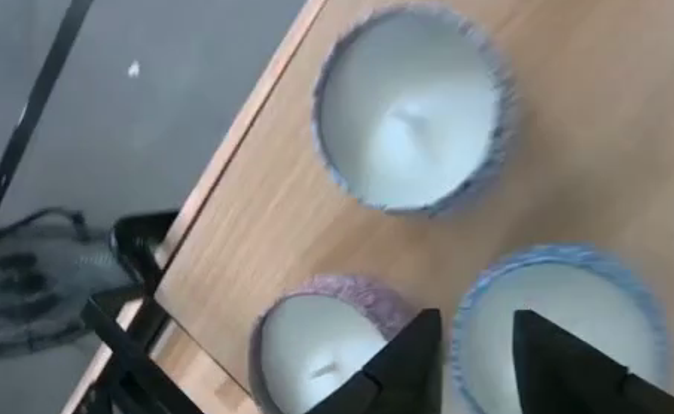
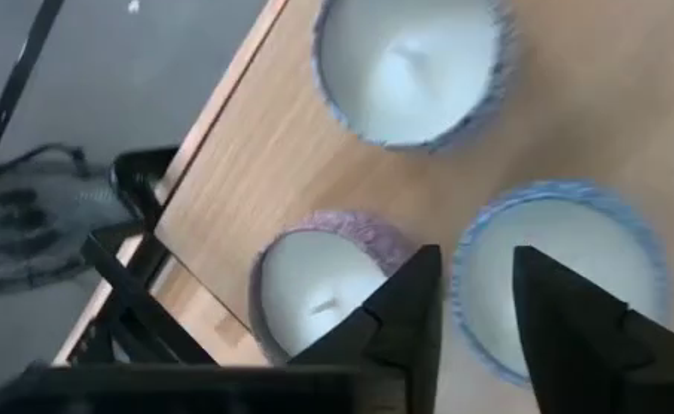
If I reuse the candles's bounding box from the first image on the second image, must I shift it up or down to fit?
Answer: up
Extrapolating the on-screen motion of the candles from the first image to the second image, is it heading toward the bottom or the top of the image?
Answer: the top
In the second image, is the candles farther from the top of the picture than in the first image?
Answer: no
